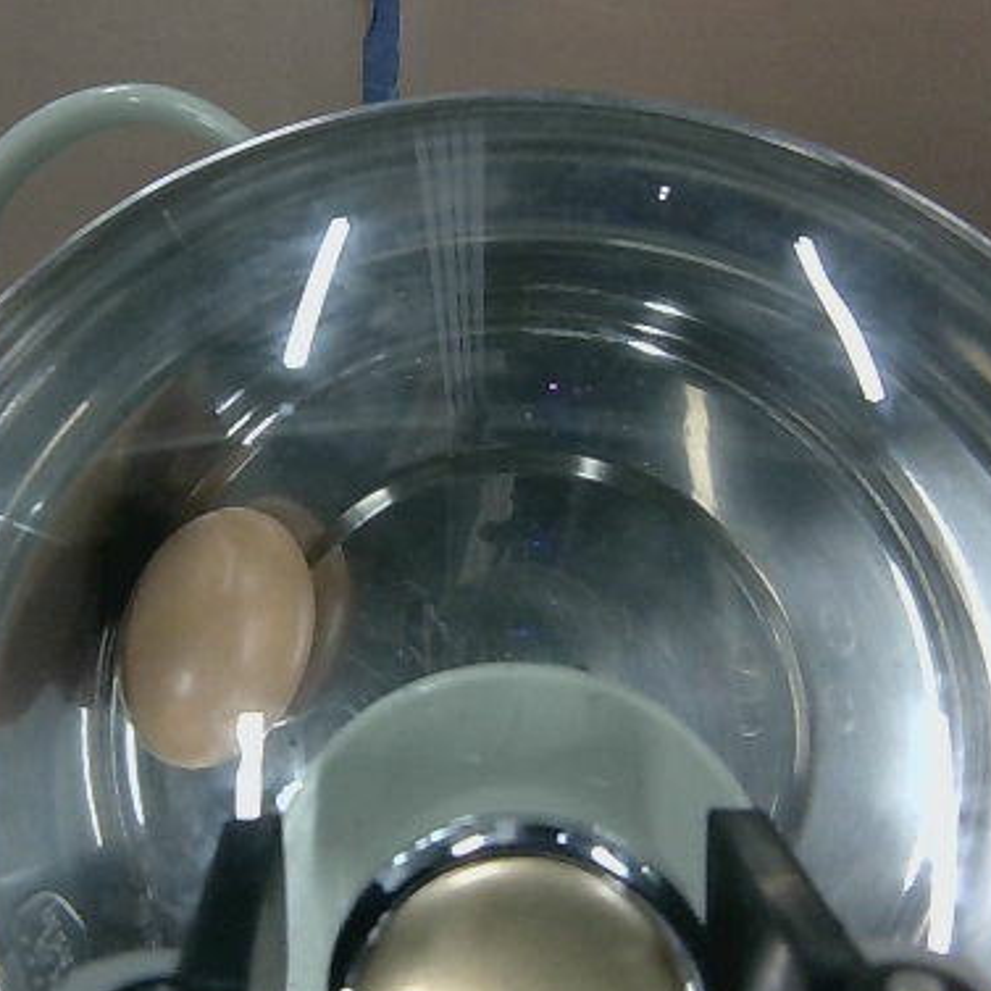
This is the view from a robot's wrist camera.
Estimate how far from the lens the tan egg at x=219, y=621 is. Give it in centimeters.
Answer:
26 cm, roughly.
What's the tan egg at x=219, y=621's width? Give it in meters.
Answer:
About 0.04 m, judging by the image.
